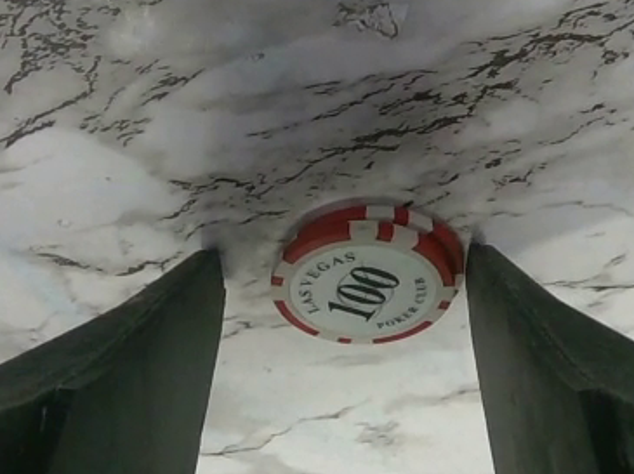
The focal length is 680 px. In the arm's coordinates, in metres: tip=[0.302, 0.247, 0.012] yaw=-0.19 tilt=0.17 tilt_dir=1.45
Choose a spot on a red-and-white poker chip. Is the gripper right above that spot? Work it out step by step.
Red-and-white poker chip: pixel (370, 282)
Where the gripper would land: (345, 262)
Error right in the picture ≈ 0.006 m
Error up in the picture ≈ 0.000 m
Picture right, in the arm's axes = (cos(yaw), sin(yaw)) = (cos(-0.19), sin(-0.19)) = (0.982, -0.189)
Picture up, in the arm's axes = (-sin(yaw), cos(yaw)) = (0.189, 0.982)
Move = error right * picture right + error up * picture up = 0.006 * (0.982, -0.189) + 0.000 * (0.189, 0.982) = (0.006, -0.001) m
Goal = tip + move = (0.302, 0.247) + (0.006, -0.001) = (0.308, 0.246) m
Distance to move = sqrt(0.006^2 + (-0.001)^2) = 0.006 m
Lined up (within 0.02 m)? 0.006 < 0.02, so yes
